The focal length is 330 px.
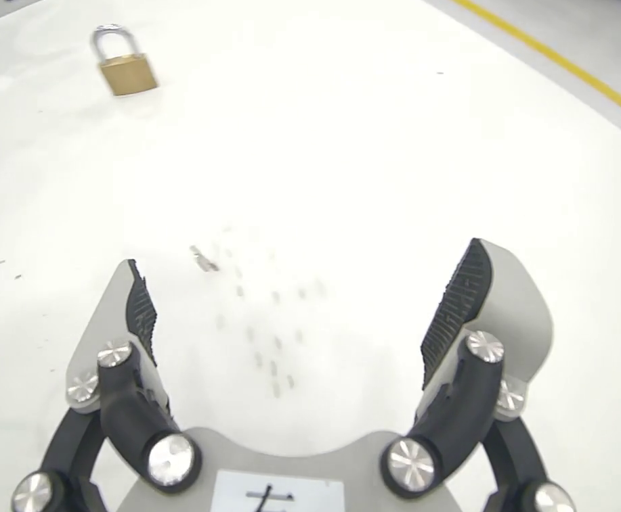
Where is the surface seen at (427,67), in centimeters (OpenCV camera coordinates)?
(11.9, -18.8, 32.4)

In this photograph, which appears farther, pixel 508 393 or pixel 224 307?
pixel 224 307

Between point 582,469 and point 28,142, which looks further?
point 28,142

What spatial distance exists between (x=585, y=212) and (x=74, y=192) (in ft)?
1.316

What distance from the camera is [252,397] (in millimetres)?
185

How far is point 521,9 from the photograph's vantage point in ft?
6.139

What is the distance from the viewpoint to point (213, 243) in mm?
226

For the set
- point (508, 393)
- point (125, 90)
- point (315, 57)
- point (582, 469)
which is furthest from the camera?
point (315, 57)

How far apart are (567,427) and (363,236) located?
161 millimetres

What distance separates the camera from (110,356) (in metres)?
0.077

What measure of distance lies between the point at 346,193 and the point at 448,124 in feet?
0.399

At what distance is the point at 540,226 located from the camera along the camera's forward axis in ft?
0.812

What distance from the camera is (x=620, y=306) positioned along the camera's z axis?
22.3cm

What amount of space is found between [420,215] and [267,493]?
22.3 cm

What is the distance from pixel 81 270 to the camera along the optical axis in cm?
21.4

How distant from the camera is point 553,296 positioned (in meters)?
0.223

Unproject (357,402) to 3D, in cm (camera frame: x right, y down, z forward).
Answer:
(2.8, 8.3, 18.8)

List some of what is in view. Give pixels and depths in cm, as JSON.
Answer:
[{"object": "small key", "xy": [204, 260], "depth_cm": 22.0}]
